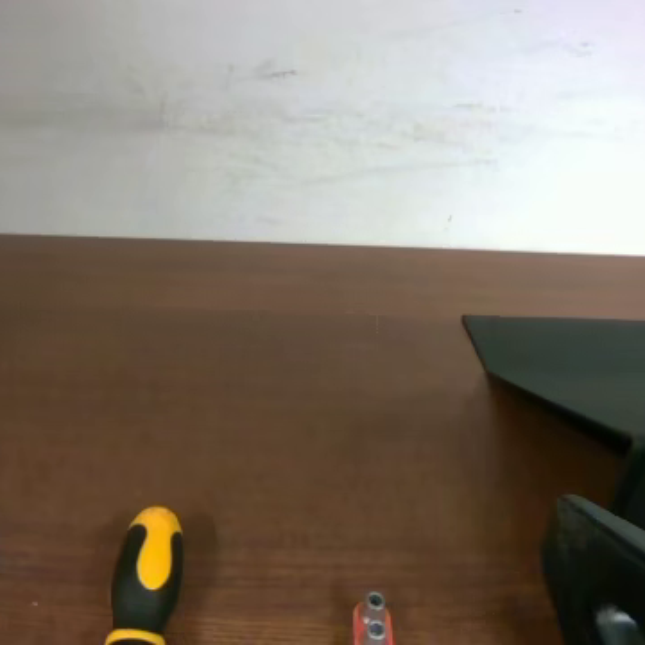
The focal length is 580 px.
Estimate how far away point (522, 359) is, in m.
0.44
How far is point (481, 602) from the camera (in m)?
0.27
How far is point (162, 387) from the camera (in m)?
0.41
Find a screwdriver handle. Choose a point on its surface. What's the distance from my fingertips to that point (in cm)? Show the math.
Where the fingertips would meet: at (266, 529), depth ≈ 9.5 cm
Screwdriver handle: at (149, 565), depth ≈ 24.9 cm
Ahead = object depth − fingertip depth = 24.9 − 9.5 = 15.4 cm
Right of the fingertips ≈ -5.2 cm
Down from the fingertips ≈ 7.0 cm
Straight-line distance = √(ahead² + right² + down²) = √(15.4² + (-5.2)² + 7.0²) = 17.7 cm
